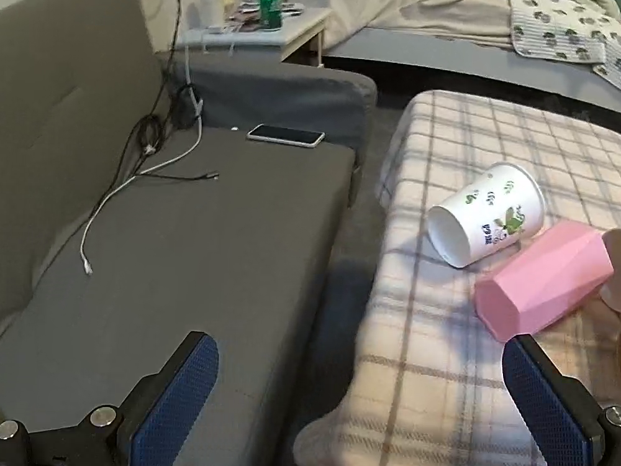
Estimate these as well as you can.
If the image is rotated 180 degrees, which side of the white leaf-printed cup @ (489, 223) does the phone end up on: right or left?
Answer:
right
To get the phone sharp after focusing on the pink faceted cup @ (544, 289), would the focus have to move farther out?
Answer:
yes
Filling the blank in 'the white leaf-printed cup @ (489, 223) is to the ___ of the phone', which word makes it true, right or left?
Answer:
right
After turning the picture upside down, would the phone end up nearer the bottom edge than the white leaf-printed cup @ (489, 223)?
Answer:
yes
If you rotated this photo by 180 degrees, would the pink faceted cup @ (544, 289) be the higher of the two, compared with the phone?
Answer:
yes
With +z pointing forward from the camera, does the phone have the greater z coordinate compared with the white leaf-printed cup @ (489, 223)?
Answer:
yes
